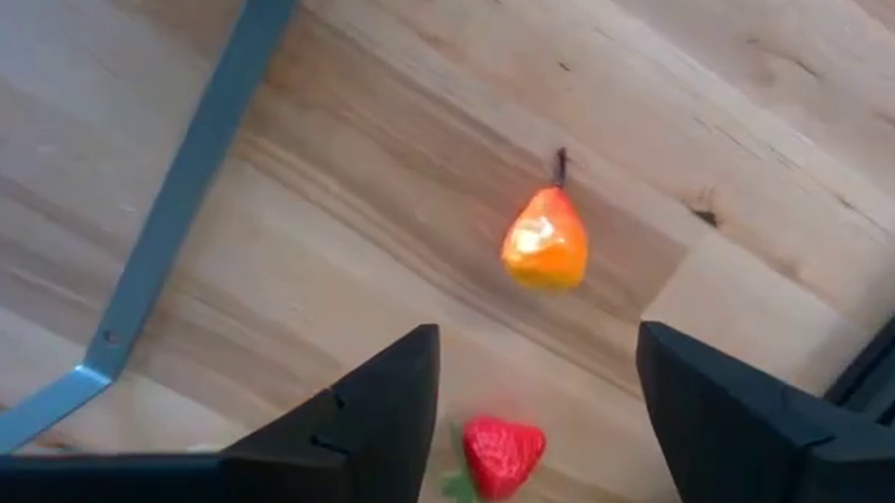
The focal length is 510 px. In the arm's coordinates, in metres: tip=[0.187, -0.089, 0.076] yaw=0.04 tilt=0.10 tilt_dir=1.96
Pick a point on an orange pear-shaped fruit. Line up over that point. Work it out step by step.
Orange pear-shaped fruit: at (546, 241)
Where the gripper would land: (539, 256)
Gap right in the image: about 0.002 m
Gap up in the image: about 0.005 m
Image right, in the arm's axes = (cos(yaw), sin(yaw)) = (cos(0.04), sin(0.04)) = (0.999, 0.040)
Image up, in the arm's axes = (-sin(yaw), cos(yaw)) = (-0.040, 0.999)
Move = gap right * image right + gap up * image up = 0.002 * (0.999, 0.040) + 0.005 * (-0.040, 0.999) = (0.002, 0.005) m
New position = tip + move = (0.187, -0.089) + (0.002, 0.005) = (0.189, -0.084) m
Length of the move = sqrt(0.002^2 + 0.005^2) = 0.005 m
Lined up to begin with (within 0.02 m)? 0.005 < 0.02, so yes
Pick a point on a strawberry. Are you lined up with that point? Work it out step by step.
Strawberry: at (502, 453)
Where the gripper would land: (539, 256)
Gap right in the image: about -0.012 m
Gap up in the image: about -0.083 m
Image right, in the arm's axes = (cos(yaw), sin(yaw)) = (cos(0.04), sin(0.04)) = (0.999, 0.040)
Image up, in the arm's axes = (-sin(yaw), cos(yaw)) = (-0.040, 0.999)
Move = gap right * image right + gap up * image up = -0.012 * (0.999, 0.040) + (-0.083) * (-0.040, 0.999) = (-0.009, -0.083) m
New position = tip + move = (0.187, -0.089) + (-0.009, -0.083) = (0.178, -0.172) m
Length of the move = sqrt((-0.009)^2 + (-0.083)^2) = 0.083 m
Lined up (within 0.02 m)? 0.083 >= 0.02, so no
